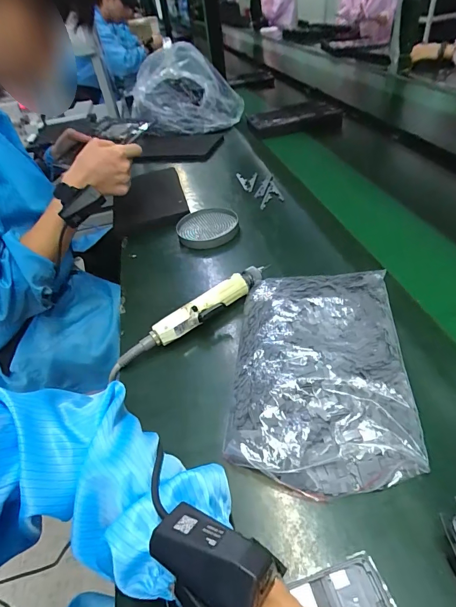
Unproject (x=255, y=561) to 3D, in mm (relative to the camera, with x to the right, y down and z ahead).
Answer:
(14, 134, 184)

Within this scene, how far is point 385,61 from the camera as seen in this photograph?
169.2 centimetres

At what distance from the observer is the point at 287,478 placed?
318mm

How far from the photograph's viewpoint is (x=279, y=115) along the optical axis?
3.612ft

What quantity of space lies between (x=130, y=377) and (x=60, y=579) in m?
0.843

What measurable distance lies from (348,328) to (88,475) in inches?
11.94

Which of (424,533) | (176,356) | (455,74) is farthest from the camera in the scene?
(455,74)

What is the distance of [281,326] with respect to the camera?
0.430 m

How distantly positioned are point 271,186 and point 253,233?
18.4 cm

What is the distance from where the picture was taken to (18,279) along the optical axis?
546 mm

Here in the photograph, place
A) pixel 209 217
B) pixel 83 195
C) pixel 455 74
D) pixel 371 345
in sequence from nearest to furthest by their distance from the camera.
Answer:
pixel 371 345, pixel 83 195, pixel 209 217, pixel 455 74

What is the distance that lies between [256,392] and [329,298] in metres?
0.158

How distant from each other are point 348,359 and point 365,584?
0.194 m

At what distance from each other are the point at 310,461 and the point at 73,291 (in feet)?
1.957

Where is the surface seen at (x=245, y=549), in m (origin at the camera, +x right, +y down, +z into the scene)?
(0.009, 0.132, 0.190)

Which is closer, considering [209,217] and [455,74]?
[209,217]

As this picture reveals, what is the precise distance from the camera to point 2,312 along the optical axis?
0.538 m

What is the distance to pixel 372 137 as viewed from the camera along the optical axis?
110.7cm

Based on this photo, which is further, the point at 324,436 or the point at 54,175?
the point at 54,175

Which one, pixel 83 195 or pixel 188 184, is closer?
pixel 83 195

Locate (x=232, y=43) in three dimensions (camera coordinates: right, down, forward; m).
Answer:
(0.030, -1.686, 2.295)

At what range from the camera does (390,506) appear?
0.982 ft

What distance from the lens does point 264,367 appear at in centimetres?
39.5
